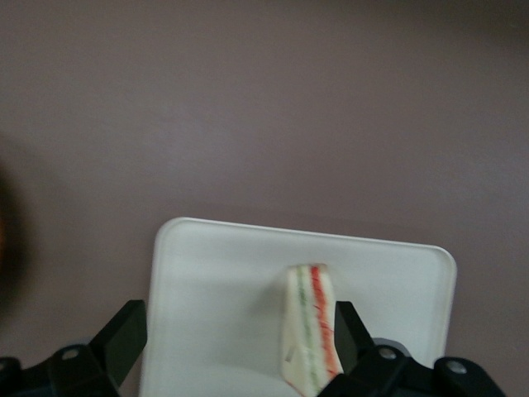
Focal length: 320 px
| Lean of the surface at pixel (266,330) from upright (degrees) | 89 degrees |
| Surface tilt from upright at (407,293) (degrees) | 90 degrees |
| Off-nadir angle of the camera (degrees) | 5 degrees |
